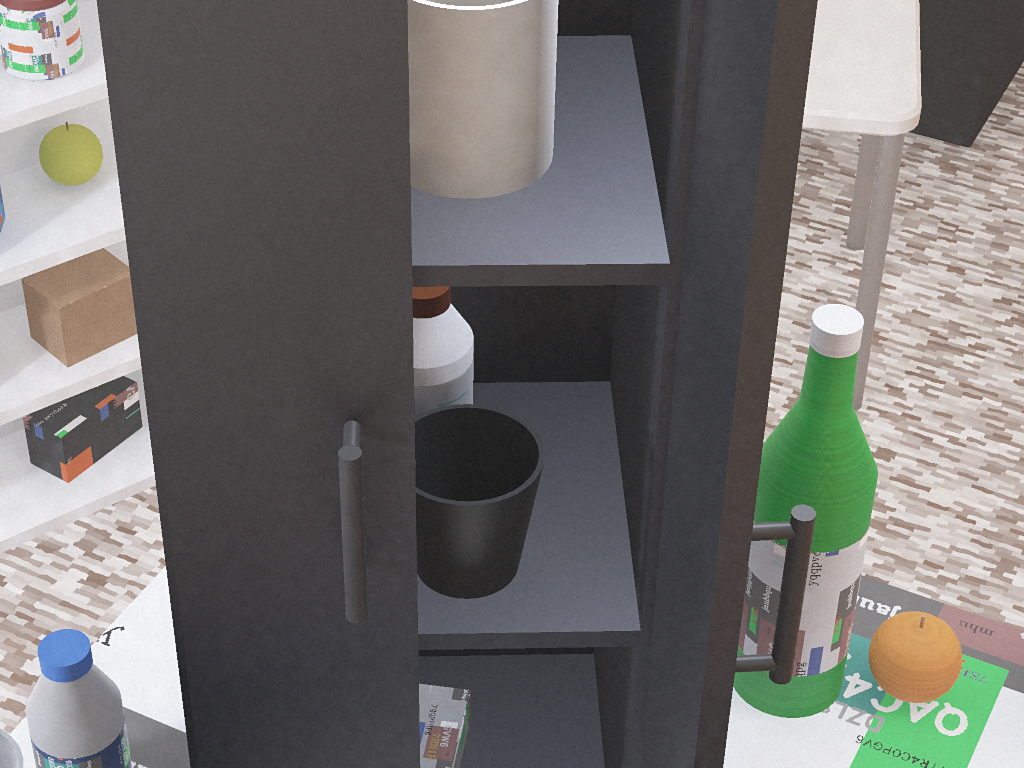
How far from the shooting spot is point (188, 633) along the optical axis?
3.401ft

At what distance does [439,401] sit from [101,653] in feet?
1.31

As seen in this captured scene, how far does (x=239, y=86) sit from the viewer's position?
0.84 metres

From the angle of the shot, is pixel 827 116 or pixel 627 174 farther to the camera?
pixel 827 116

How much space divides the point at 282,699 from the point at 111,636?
1.195 ft

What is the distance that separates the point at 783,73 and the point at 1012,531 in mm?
1944

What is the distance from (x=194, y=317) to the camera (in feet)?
2.99

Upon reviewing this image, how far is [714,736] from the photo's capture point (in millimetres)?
943

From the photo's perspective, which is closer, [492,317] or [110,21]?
[110,21]

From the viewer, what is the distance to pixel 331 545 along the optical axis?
1.00m

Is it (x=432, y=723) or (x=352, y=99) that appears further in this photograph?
(x=432, y=723)

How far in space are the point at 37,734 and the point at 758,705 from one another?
1.539 feet

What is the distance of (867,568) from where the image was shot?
251.4cm

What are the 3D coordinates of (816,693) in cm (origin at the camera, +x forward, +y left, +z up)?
(134.1, -20.0, -20.3)

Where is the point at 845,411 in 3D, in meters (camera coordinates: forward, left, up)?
(1.221, -0.199, -0.016)

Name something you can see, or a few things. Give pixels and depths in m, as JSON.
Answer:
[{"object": "mug", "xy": [481, 94], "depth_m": 0.926}]

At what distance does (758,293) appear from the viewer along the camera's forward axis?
78.5 centimetres

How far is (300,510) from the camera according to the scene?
0.99 meters
